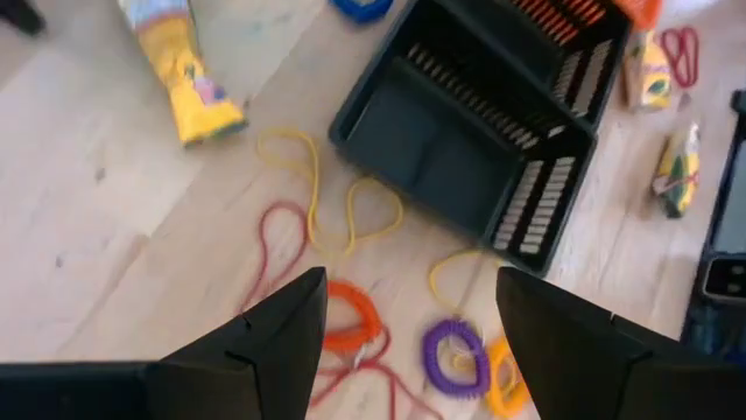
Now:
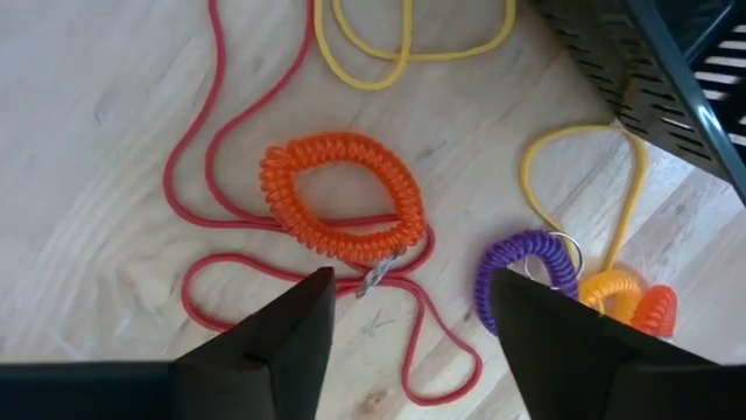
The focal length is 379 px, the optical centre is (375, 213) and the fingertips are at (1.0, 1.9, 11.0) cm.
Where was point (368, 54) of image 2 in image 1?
[335, 241]
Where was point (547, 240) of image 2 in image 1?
[457, 323]
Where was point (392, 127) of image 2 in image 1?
[354, 275]
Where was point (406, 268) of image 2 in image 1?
[377, 357]
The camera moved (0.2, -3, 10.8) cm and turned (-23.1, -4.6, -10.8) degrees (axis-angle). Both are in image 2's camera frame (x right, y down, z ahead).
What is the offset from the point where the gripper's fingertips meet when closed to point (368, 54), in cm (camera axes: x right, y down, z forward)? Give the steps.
In image 1: (335, 241)
Lens distortion: small
With the camera's turn undone = (335, 241) rotated by (23.1, 4.6, 10.8) degrees = (375, 79)
Parallax in y = 79 - 54 = 25 px
Pixels from centre = 79 - 213 = -134 px
Depth = (focal length · move down - pixels from centre · move ahead) / parallax = (379 · (-3) - (-134) · 10.8) / 25 = (-1137 - (-1447.2)) / 25 = 310.2 / 25 = 12.4 cm
Right of the camera = (x - centre x) · depth / focal length = (368 - 375) · 12.4 / 379 = -0.2 cm
Down from the camera = (y - centre y) · depth / focal length = (54 - 213) · 12.4 / 379 = -5.2 cm
Offset = (right, down, depth) - fingertips = (-0.2, -5.2, 12.4) - (1.0, 1.9, 11.0) = (-1.2, -7.1, 1.4) cm
Would closing now pinch that exact spot? no
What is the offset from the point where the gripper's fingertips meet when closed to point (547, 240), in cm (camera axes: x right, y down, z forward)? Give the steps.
In image 1: (457, 323)
Lens distortion: small
With the camera's turn undone = (457, 323) rotated by (23.1, 4.6, 10.8) degrees = (478, 184)
Parallax in x = 478 - 547 = -69 px
Pixels from centre = 478 - 375 = 103 px
Depth = (focal length · move right - pixels from centre · move ahead) / parallax = (379 · 0.2 - 103 · 10.8) / (-69) = (75.8 - 1112.4) / (-69) = -1036.6 / (-69) = 15.0 cm
Right of the camera = (x - centre x) · depth / focal length = (547 - 375) · 15.0 / 379 = 6.8 cm
Down from the camera = (y - centre y) · depth / focal length = (240 - 213) · 15.0 / 379 = 1.1 cm
Offset = (right, down, depth) - fingertips = (6.8, 1.1, 15.0) - (1.0, 1.9, 11.0) = (5.8, -0.8, 4.0) cm
Would closing now pinch that exact spot? no
